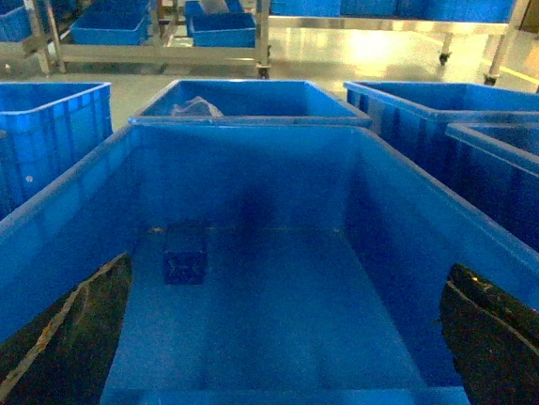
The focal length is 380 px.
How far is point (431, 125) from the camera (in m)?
0.563
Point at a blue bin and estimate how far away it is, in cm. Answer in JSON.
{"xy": [312, 103], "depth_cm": 87.9}
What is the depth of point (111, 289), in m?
0.090
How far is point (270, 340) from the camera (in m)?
0.375
